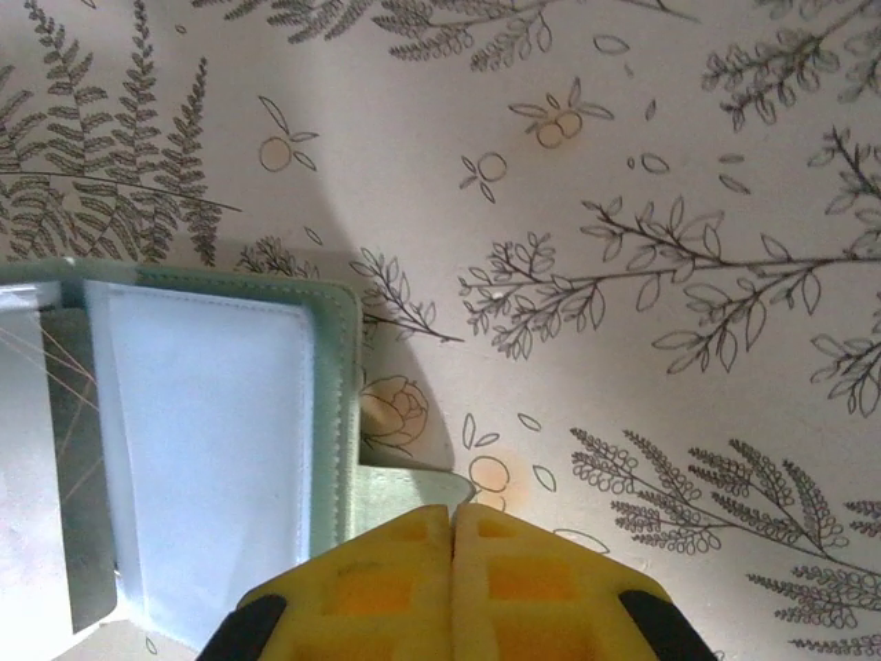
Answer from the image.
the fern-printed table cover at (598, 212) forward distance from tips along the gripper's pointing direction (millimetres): 33
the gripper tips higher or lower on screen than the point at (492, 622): higher
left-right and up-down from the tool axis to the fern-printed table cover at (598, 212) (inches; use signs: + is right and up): (1.1, 1.9)
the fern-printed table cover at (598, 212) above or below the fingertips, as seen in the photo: above
